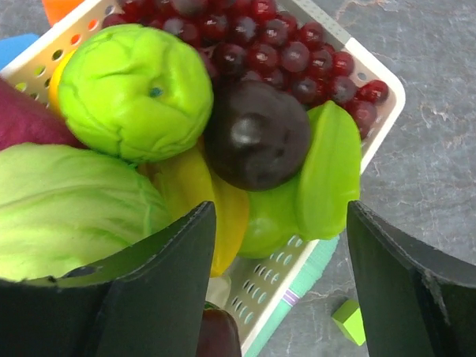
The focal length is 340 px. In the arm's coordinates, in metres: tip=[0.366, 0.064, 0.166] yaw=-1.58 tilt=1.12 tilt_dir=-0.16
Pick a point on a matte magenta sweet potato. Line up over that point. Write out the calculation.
Matte magenta sweet potato: pixel (1, 119)
Where the gripper would land: (249, 217)
Gap right in the picture ≈ -0.122 m
Gap up in the picture ≈ 0.038 m
Picture right, in the arm's axes = (cos(yaw), sin(yaw)) = (cos(-1.58), sin(-1.58)) = (-0.009, -1.000)
Picture up, in the arm's axes = (-sin(yaw), cos(yaw)) = (1.000, -0.009)
Move = gap right × picture right + gap up × picture up = -0.122 × (-0.009, -1.000) + 0.038 × (1.000, -0.009) = (0.039, 0.122) m
Target = tip + move = (0.366, 0.064) + (0.039, 0.122) = (0.405, 0.186) m
Distance to move = √(0.039² + 0.122²) = 0.128 m
Lined up before the move (within 0.02 m)? 0.128 ≥ 0.02, so no
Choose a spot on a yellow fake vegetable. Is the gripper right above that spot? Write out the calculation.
Yellow fake vegetable: pixel (181, 175)
Where the gripper would land: (249, 217)
Gap right in the picture ≈ -0.043 m
Gap up in the picture ≈ 0.019 m
Picture right, in the arm's axes = (cos(yaw), sin(yaw)) = (cos(-1.58), sin(-1.58)) = (-0.009, -1.000)
Picture up, in the arm's axes = (-sin(yaw), cos(yaw)) = (1.000, -0.009)
Move = gap right × picture right + gap up × picture up = -0.043 × (-0.009, -1.000) + 0.019 × (1.000, -0.009) = (0.019, 0.043) m
Target = tip + move = (0.366, 0.064) + (0.019, 0.043) = (0.385, 0.107) m
Distance to move = √(0.019² + 0.043²) = 0.047 m
Lined up (within 0.02 m)? 0.047 ≥ 0.02, so no
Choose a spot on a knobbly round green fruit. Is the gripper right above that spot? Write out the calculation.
Knobbly round green fruit: pixel (134, 86)
Where the gripper would land: (249, 217)
Gap right in the picture ≈ -0.062 m
Gap up in the picture ≈ 0.045 m
Picture right, in the arm's axes = (cos(yaw), sin(yaw)) = (cos(-1.58), sin(-1.58)) = (-0.009, -1.000)
Picture up, in the arm's axes = (-sin(yaw), cos(yaw)) = (1.000, -0.009)
Move = gap right × picture right + gap up × picture up = -0.062 × (-0.009, -1.000) + 0.045 × (1.000, -0.009) = (0.046, 0.062) m
Target = tip + move = (0.366, 0.064) + (0.046, 0.062) = (0.412, 0.126) m
Distance to move = √(0.046² + 0.062²) = 0.077 m
Lined up (within 0.02 m)? 0.077 ≥ 0.02, so no
